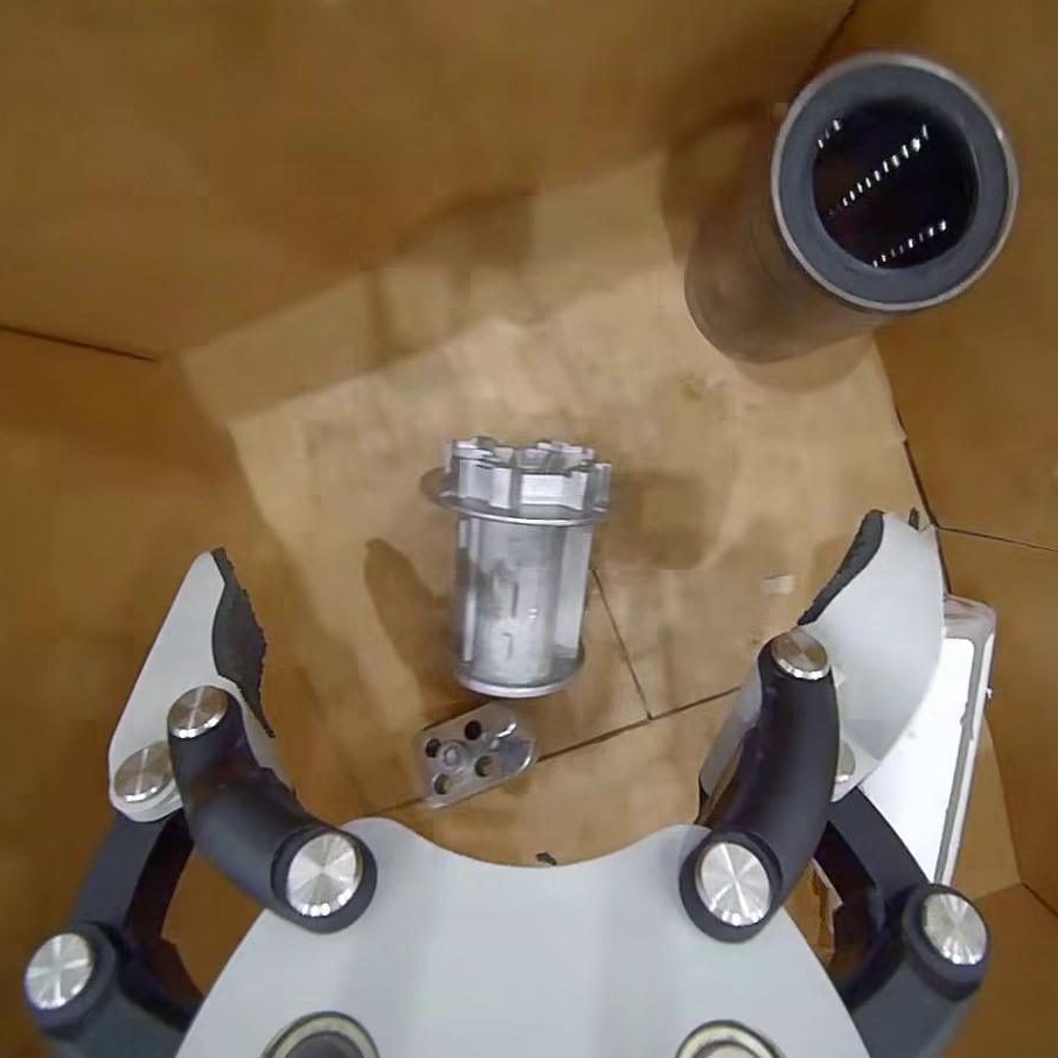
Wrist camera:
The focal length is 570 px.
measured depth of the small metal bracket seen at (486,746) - 18cm
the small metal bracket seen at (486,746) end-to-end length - 4cm
